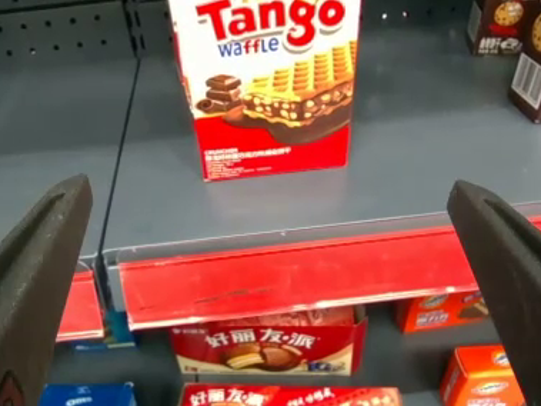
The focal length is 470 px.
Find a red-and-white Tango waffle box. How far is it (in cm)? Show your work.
Position in the image: (264, 65)
Edges: (179, 65), (356, 65)
Size in pixels = 356 - 179 = 177 px
Actual size ≈ 10.6 cm
Distance = focal length * actual size / size in pixels = 470 * 10.6 / 177 = 28.1 cm
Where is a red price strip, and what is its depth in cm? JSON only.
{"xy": [359, 270], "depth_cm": 26.8}
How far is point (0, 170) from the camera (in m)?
0.343
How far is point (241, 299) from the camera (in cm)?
26.8
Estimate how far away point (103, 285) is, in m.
0.267
